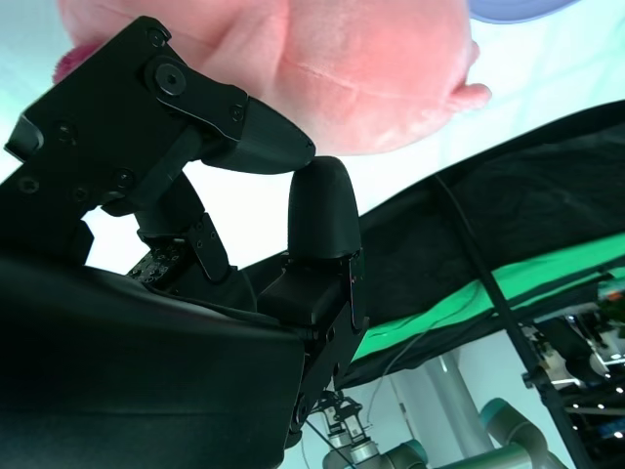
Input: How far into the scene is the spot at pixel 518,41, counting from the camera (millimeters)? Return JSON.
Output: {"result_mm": 300}
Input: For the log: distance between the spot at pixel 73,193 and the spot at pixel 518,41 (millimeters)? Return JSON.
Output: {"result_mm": 342}
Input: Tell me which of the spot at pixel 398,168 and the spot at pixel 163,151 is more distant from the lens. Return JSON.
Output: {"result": "spot at pixel 398,168"}
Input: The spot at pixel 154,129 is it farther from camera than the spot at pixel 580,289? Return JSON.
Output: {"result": false}
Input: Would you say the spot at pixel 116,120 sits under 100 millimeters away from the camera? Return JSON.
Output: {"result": true}
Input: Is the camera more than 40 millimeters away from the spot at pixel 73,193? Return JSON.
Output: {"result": true}
